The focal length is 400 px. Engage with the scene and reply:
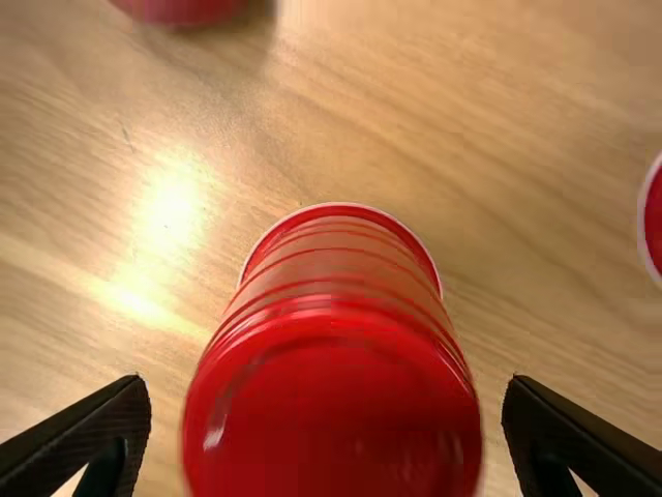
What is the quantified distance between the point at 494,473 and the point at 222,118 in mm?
219

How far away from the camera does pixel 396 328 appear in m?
0.076

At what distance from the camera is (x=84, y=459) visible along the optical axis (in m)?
0.071

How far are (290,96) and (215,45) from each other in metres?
0.041

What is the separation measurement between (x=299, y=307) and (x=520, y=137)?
150 millimetres

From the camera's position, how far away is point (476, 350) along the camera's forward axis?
0.192 m

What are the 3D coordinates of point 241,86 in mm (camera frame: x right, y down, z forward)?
(-38, -74, 182)

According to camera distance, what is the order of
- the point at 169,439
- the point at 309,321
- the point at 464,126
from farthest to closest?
the point at 169,439 > the point at 464,126 > the point at 309,321

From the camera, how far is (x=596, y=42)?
6.78 inches

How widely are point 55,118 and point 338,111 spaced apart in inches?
5.27

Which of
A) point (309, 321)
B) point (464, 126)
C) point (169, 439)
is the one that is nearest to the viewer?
point (309, 321)

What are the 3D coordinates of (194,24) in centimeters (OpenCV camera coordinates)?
(-5.8, -10.2, 17.9)

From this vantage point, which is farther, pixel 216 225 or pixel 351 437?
pixel 216 225

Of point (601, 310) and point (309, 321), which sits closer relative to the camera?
point (309, 321)

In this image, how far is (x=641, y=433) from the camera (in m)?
0.194

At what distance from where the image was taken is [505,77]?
17.6cm

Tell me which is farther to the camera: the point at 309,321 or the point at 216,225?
the point at 216,225

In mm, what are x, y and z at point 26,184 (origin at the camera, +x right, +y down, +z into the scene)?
(-144, -32, 192)

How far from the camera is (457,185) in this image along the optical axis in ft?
0.600

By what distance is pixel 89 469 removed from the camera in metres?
0.082

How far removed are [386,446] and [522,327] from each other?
0.452 ft

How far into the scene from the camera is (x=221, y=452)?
0.081 m

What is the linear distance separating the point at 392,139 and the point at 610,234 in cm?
11.0
